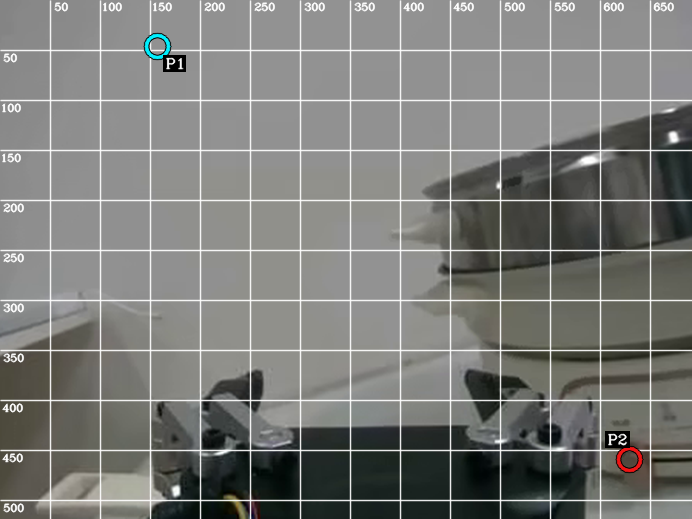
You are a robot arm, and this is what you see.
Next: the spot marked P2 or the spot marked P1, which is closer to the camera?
The spot marked P2.
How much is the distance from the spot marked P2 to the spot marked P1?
762 mm.
